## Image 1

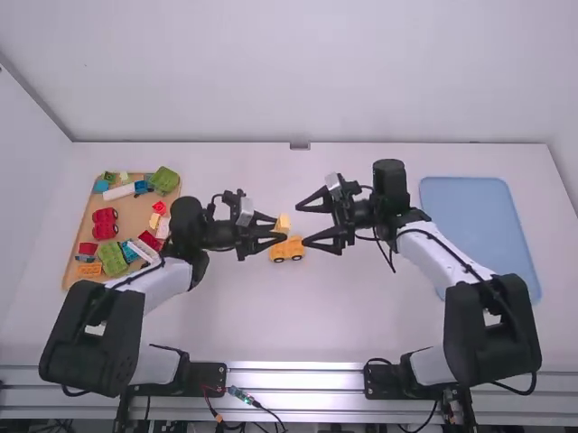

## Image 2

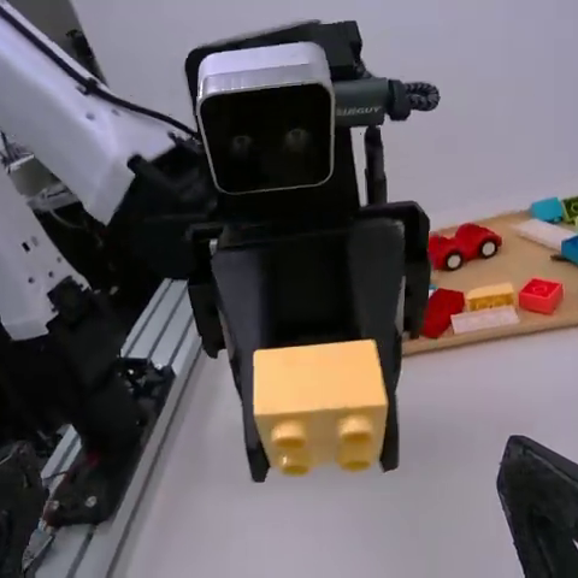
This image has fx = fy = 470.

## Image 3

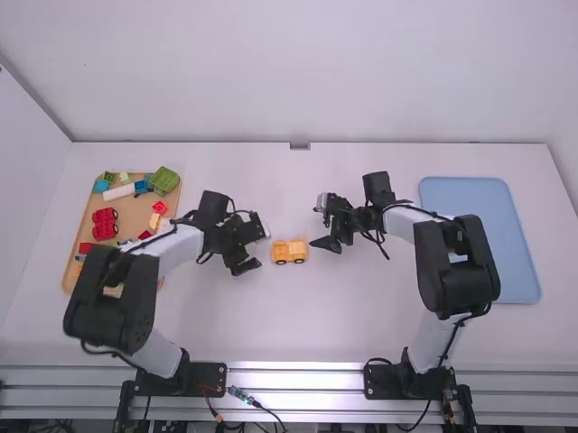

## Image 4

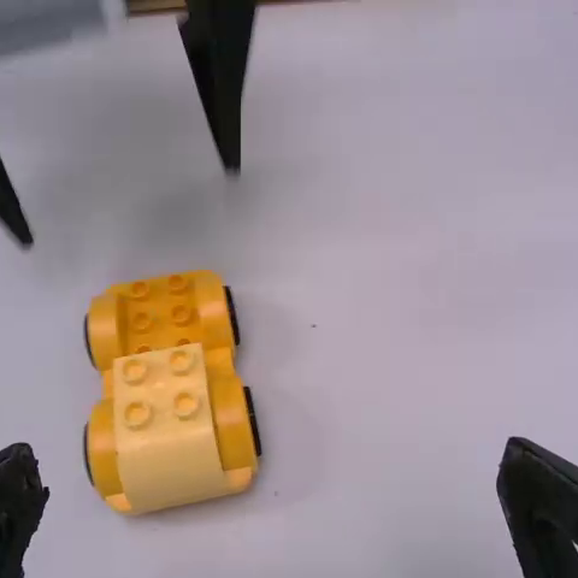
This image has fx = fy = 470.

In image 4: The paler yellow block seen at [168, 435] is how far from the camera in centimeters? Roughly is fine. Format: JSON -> {"value_cm": 15}
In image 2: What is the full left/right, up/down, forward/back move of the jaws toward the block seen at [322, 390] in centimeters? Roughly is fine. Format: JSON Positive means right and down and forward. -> {"right_cm": 1, "down_cm": 0, "forward_cm": 2}
